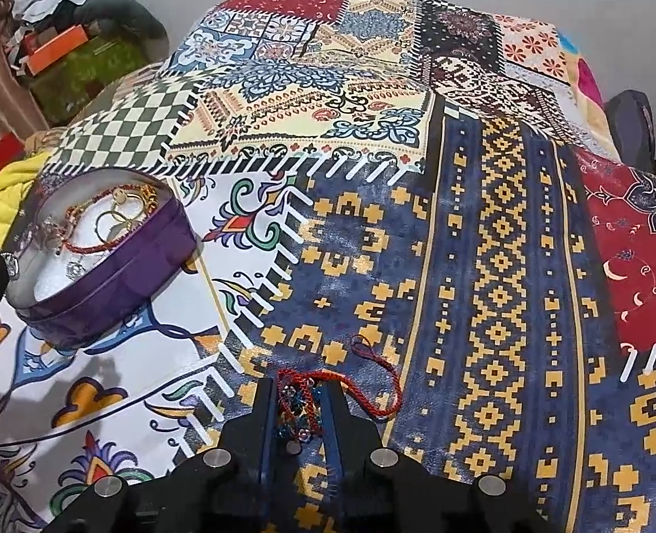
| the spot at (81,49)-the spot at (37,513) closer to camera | spot at (37,513) |
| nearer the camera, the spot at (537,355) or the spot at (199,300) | spot at (537,355) |
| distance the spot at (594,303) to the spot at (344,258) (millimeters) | 117 |
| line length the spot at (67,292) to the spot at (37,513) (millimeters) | 96 |
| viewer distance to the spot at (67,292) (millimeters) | 118 |
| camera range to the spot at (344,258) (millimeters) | 161 |
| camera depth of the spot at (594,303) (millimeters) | 119 |
